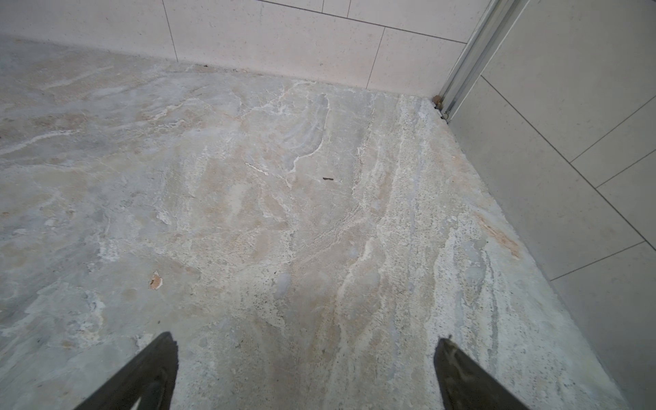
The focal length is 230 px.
* **farthest of the spot at 47,319 and the spot at 443,163:** The spot at 443,163.
* **distance camera to the spot at 97,352:** 5.2 inches.
* **d(the spot at 80,181, the spot at 224,222):** 4.9 inches.
* **the spot at 278,207 z distance from camera:** 8.3 inches.
* **the spot at 533,388 camera depth:** 6.3 inches.
* **the spot at 80,181 distance from lens:** 7.6 inches.
